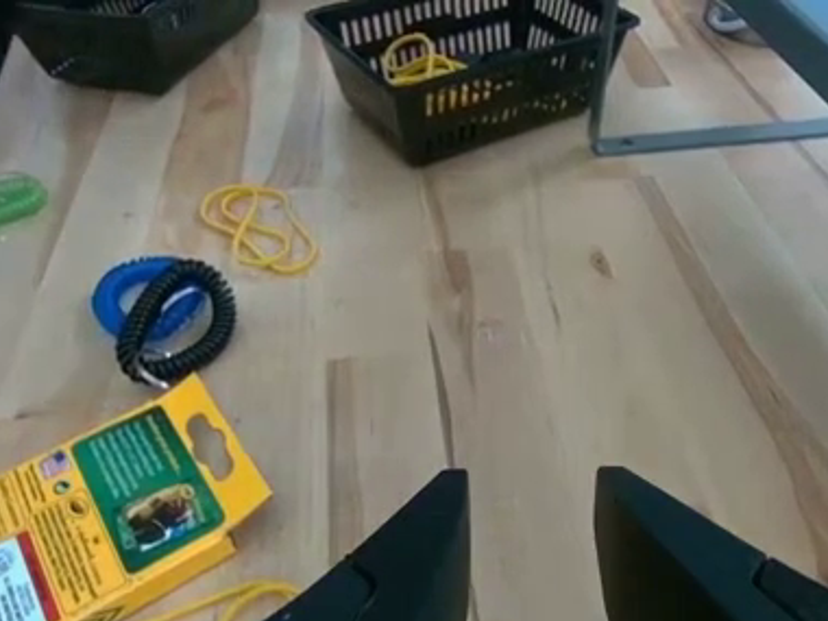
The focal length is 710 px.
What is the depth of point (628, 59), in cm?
47.1
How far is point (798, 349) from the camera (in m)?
0.295
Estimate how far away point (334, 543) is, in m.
0.237
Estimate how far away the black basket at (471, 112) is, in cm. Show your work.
Actual size ≈ 14.2 cm
Edge pixels: (341, 82), (593, 82)
Size in pixels = 593 − 341 = 252 px
Distance = focal length × actual size / size in pixels = 710 × 14.2 / 252 = 40.0 cm
